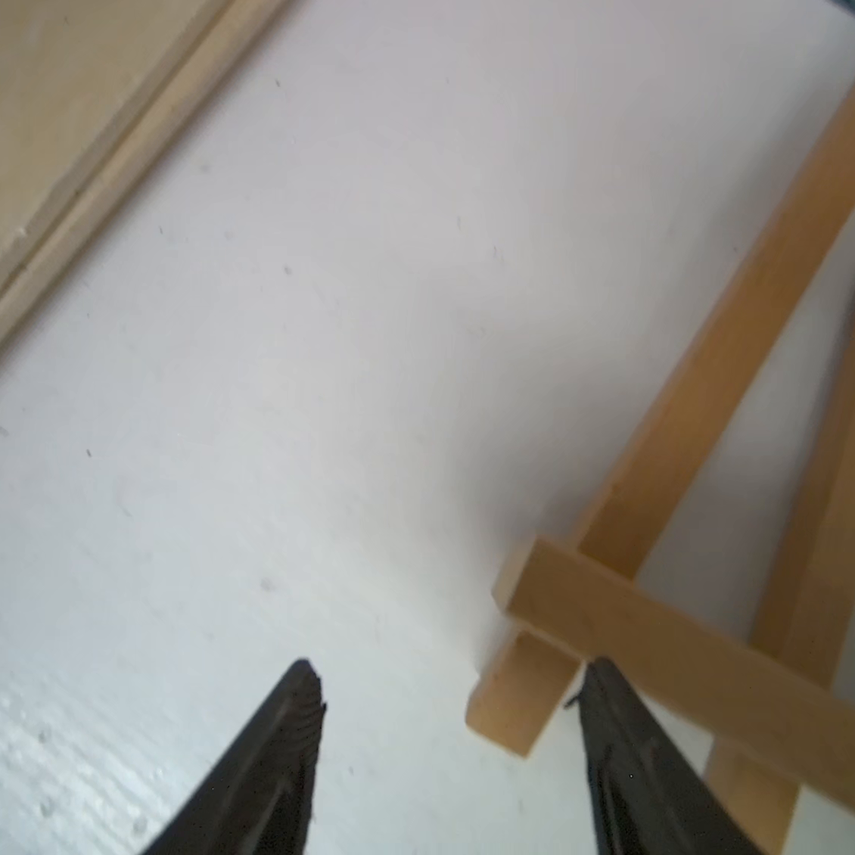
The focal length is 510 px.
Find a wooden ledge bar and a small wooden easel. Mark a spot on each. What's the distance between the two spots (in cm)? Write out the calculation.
Wooden ledge bar: pixel (701, 673), depth: about 11.8 cm
Small wooden easel: pixel (791, 736), depth: about 11.6 cm
Offset in the image plane: about 2.4 cm
Depth offset = 11.8 - 11.6 = 0.2 cm
Distance = sqrt(offset in the image plane^2 + depth offset^2) = sqrt(2.4^2 + 0.2^2) = 2.4 cm
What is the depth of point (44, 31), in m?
0.18
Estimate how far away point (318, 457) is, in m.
0.17
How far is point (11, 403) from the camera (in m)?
0.17
